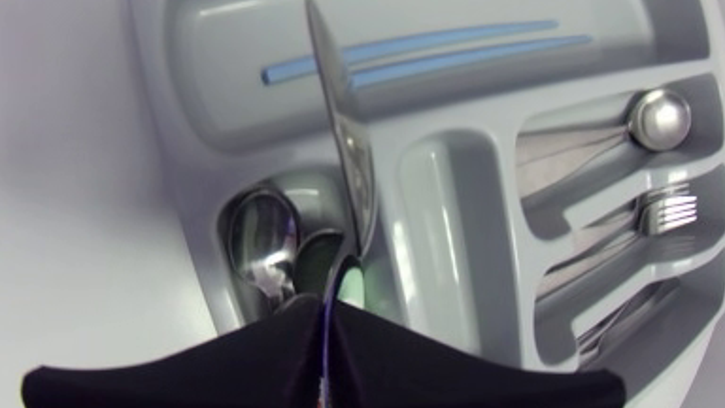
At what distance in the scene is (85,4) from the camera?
13.7 cm

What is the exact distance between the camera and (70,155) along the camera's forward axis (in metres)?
0.142

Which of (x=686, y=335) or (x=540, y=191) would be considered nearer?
(x=540, y=191)

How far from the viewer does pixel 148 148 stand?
0.154 meters

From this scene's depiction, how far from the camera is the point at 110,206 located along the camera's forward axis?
0.150 meters

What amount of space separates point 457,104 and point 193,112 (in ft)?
0.322

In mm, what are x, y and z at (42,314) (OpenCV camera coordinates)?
(-134, 48, 141)

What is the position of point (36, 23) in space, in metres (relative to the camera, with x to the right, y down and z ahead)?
(-0.134, -0.076, 0.129)

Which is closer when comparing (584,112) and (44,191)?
(44,191)

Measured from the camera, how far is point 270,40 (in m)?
0.168

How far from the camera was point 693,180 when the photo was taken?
10.21 inches

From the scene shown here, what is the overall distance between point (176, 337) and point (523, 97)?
175mm

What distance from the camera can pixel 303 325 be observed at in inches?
3.10

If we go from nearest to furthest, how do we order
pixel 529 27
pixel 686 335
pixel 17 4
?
pixel 17 4 < pixel 529 27 < pixel 686 335

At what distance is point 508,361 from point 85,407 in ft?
0.617

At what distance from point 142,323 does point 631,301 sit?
1.021ft

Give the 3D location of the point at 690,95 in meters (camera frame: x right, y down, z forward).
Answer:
(0.248, -0.079, 0.246)

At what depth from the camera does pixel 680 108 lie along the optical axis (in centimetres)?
24.7

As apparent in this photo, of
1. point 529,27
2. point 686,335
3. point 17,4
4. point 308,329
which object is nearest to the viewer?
point 308,329

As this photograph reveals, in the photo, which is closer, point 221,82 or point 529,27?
point 221,82

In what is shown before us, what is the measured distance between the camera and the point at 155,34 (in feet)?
0.408

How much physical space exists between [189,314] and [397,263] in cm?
8.9

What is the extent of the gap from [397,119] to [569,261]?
6.28 inches
